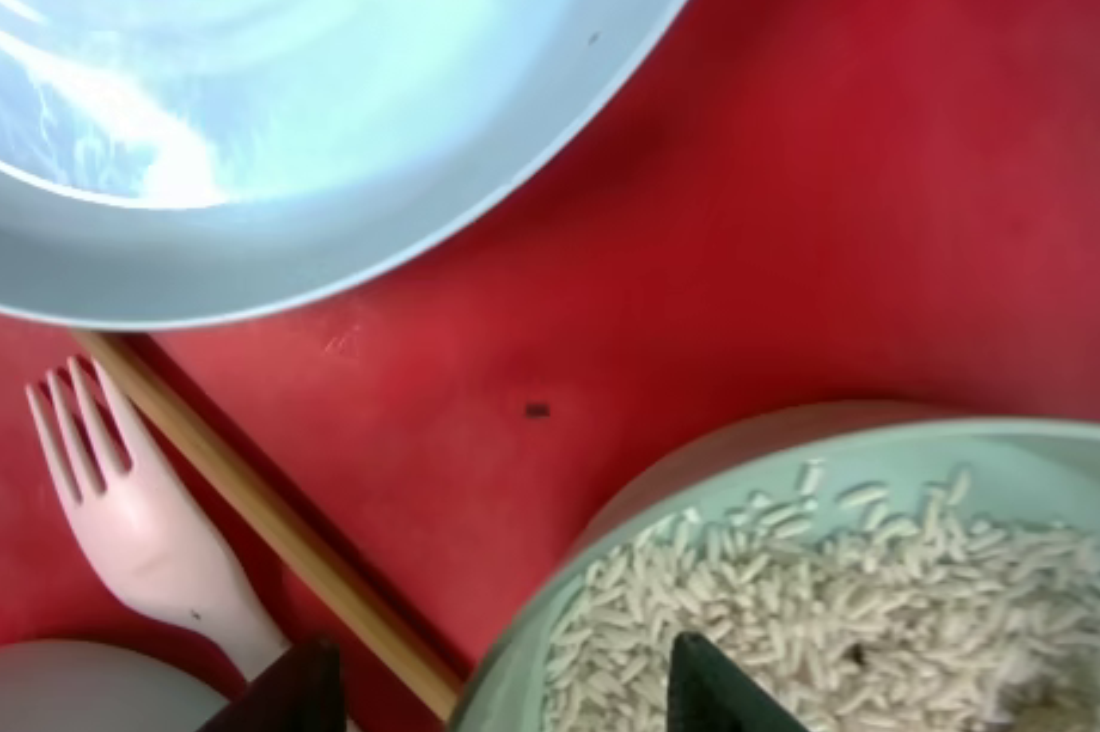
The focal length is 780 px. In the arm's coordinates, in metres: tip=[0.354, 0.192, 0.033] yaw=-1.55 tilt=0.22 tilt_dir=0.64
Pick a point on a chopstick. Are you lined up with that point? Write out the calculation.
Chopstick: at (307, 553)
Spot straight below the gripper: (534, 528)
Offset right in the picture ≈ -0.039 m
Offset up in the picture ≈ -0.006 m
Picture right, in the arm's axes = (cos(yaw), sin(yaw)) = (cos(-1.55), sin(-1.55)) = (0.021, -1.000)
Picture up, in the arm's axes = (-sin(yaw), cos(yaw)) = (1.000, 0.021)
Move = offset right · picture right + offset up · picture up = -0.039 · (0.021, -1.000) + (-0.006) · (1.000, 0.021) = (-0.007, 0.039) m
New position = tip + move = (0.354, 0.192) + (-0.007, 0.039) = (0.347, 0.231) m
Length of the move = √((-0.007)² + 0.039²) = 0.040 m
Lined up (within 0.02 m)? 0.040 ≥ 0.02, so no
